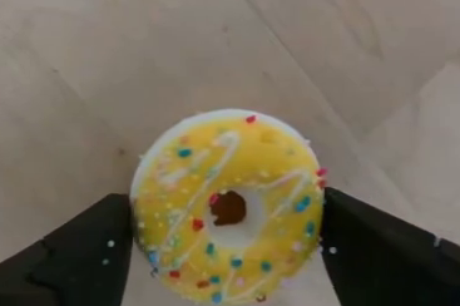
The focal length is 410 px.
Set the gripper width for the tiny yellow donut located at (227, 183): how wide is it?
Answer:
4.4cm
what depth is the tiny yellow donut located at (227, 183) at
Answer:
9.0cm
